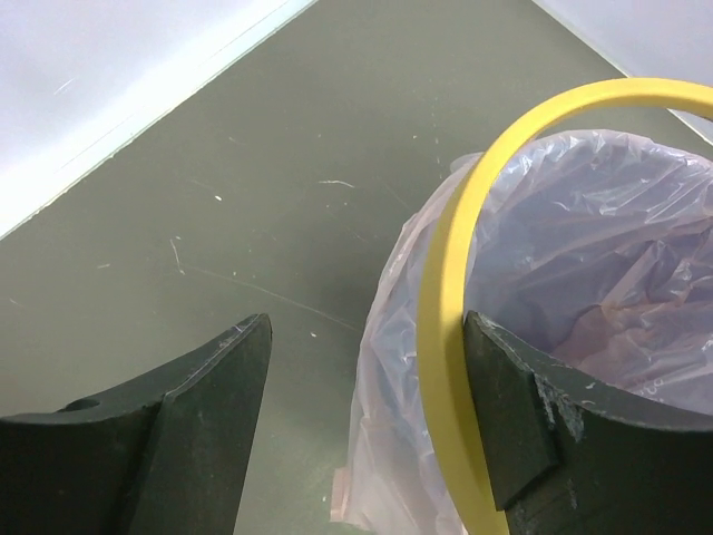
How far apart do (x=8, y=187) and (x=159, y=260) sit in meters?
0.169

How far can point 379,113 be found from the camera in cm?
55.3

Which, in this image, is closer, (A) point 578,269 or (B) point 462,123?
(A) point 578,269

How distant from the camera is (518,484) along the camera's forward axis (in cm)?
9.6

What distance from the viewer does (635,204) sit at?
0.262 metres

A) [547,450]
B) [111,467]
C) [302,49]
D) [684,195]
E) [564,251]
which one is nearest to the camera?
[111,467]

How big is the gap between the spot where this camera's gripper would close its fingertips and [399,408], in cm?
6.9

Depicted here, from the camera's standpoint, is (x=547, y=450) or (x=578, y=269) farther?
(x=578, y=269)

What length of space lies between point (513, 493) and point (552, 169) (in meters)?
0.197

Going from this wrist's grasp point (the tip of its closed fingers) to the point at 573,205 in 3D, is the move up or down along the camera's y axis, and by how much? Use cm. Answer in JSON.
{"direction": "up", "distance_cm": 5.9}

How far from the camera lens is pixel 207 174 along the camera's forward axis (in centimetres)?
49.5

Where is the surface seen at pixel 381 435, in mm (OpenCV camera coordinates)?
(9, 79, 205)

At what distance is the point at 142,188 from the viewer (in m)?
0.479

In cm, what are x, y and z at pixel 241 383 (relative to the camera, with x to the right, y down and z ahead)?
(-3.3, 3.1, 11.8)

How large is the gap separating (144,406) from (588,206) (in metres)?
0.275

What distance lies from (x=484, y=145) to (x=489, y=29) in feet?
0.637

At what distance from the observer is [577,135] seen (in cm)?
23.8

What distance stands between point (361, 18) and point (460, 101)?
0.586ft

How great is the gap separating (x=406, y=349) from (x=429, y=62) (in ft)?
1.653

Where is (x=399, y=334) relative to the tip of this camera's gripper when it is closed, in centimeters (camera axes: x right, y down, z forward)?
(1.6, 1.2, 5.4)

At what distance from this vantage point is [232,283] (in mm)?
467

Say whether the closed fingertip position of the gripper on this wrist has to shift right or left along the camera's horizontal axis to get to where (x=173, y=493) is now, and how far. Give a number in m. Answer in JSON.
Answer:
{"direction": "left", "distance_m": 0.035}

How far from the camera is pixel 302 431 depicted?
438 millimetres

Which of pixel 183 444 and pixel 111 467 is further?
pixel 183 444

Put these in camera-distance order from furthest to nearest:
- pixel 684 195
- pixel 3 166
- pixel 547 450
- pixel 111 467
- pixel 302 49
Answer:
pixel 302 49 > pixel 3 166 > pixel 684 195 > pixel 547 450 > pixel 111 467

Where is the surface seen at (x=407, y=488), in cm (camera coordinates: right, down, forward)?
(2.0, 10.0, 19.7)

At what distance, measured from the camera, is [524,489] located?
9.3 cm
